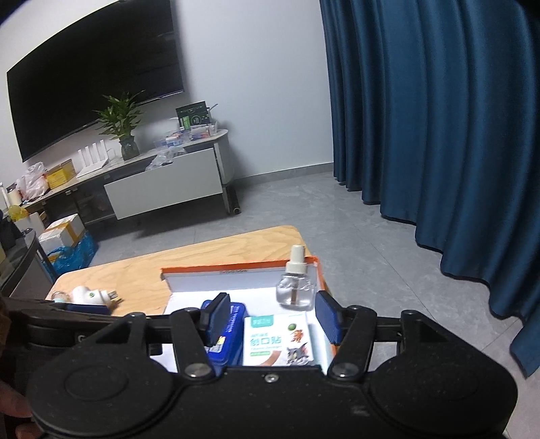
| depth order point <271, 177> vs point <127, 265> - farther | Point <271, 177>. |
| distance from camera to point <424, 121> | 801 millimetres. |
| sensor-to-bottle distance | 296 millimetres. |
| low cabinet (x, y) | <162, 189> |
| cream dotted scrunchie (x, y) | Not in this picture. |
